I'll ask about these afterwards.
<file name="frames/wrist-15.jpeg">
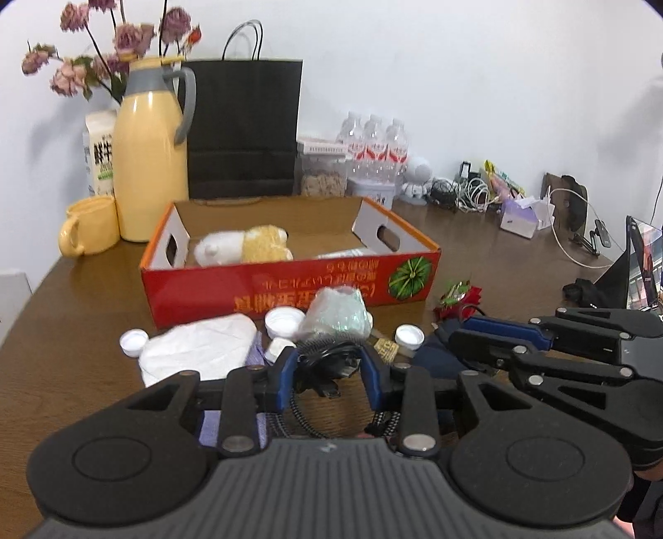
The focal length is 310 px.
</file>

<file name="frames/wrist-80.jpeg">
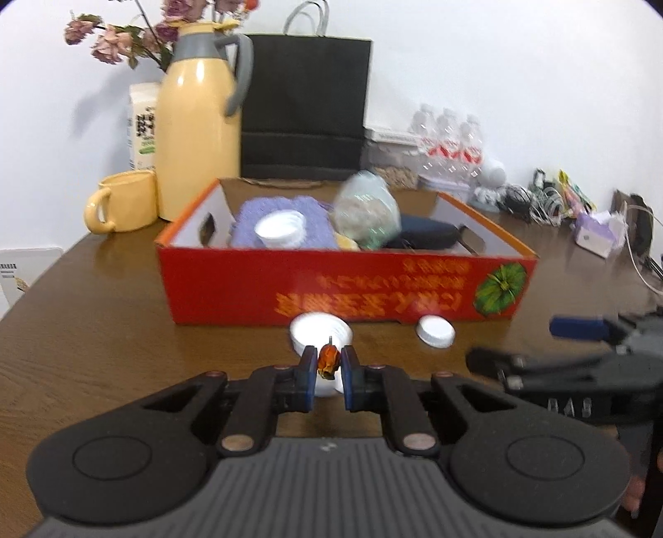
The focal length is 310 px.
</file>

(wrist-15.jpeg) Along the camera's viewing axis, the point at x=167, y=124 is 393 mm out.
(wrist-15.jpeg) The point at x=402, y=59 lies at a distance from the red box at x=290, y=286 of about 730 mm.
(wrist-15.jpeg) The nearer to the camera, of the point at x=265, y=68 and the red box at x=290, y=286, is the red box at x=290, y=286.
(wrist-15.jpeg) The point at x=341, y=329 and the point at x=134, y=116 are 440 mm apart.
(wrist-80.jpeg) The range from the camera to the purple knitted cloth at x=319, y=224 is 274 mm.
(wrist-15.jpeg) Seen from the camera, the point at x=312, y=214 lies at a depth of 511 mm.
